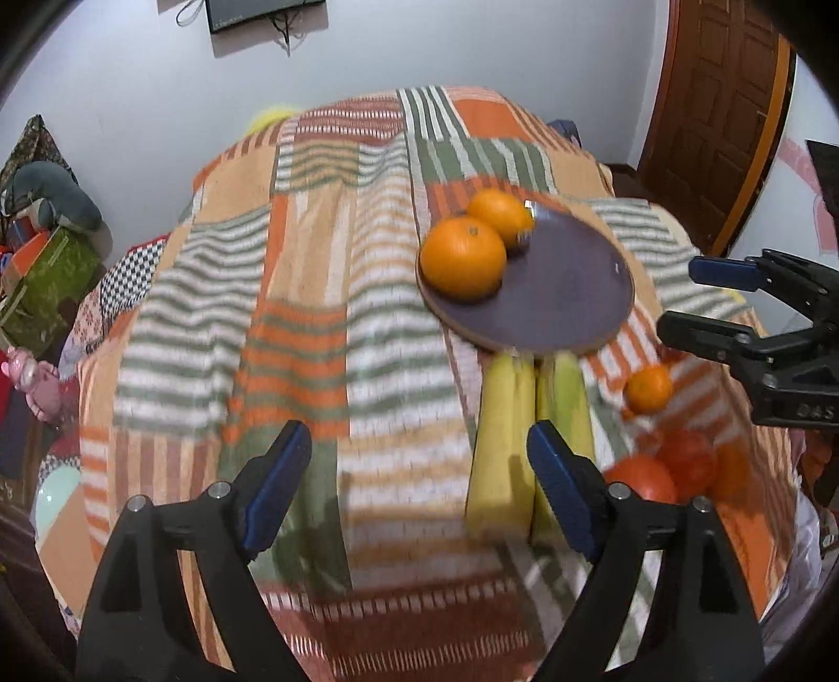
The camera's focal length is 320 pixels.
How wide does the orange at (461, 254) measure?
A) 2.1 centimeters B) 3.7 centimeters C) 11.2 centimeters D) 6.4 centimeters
D)
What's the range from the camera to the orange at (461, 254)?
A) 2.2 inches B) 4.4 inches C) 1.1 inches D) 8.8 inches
D)
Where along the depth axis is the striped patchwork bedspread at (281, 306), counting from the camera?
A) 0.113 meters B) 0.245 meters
B)
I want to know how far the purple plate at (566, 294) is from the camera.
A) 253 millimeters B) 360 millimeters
A)
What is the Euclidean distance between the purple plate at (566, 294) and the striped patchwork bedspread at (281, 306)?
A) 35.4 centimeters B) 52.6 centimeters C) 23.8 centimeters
C)
